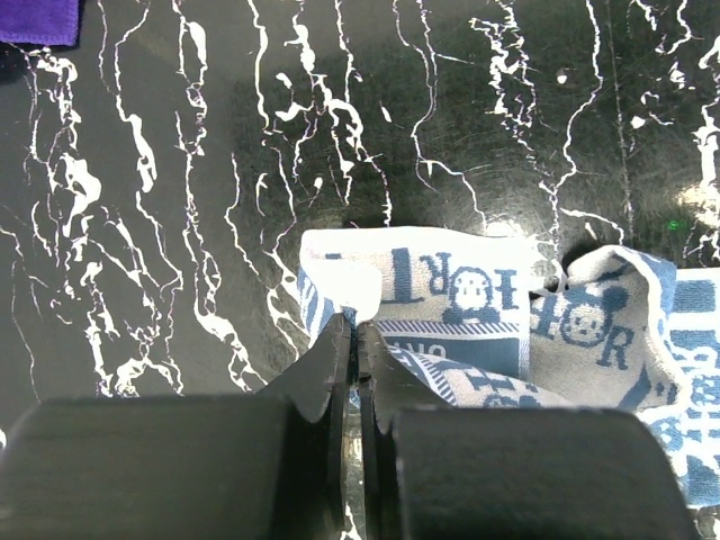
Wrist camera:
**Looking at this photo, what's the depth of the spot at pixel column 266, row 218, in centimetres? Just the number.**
28.9

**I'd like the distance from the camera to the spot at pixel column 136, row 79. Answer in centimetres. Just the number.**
29.3

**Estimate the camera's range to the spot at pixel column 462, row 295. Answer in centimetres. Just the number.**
24.1

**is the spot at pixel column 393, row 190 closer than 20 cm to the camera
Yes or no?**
No

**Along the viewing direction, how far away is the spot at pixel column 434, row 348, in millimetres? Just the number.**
253

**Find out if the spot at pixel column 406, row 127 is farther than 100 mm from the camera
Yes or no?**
Yes

